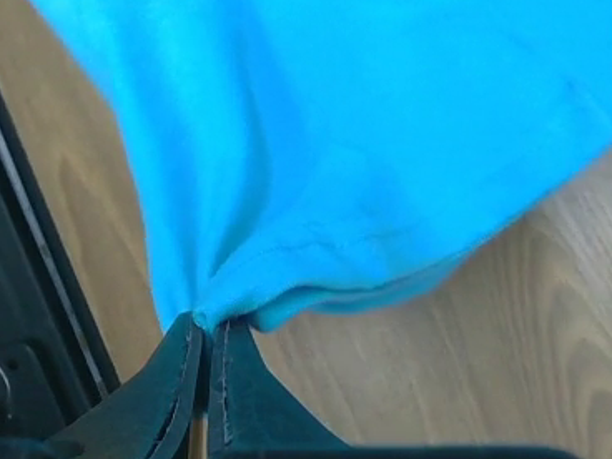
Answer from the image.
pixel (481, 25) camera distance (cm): 20.9
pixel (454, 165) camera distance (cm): 20.6
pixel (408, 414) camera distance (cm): 26.8
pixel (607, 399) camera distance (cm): 25.0
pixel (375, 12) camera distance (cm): 21.0
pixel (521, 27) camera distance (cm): 20.9
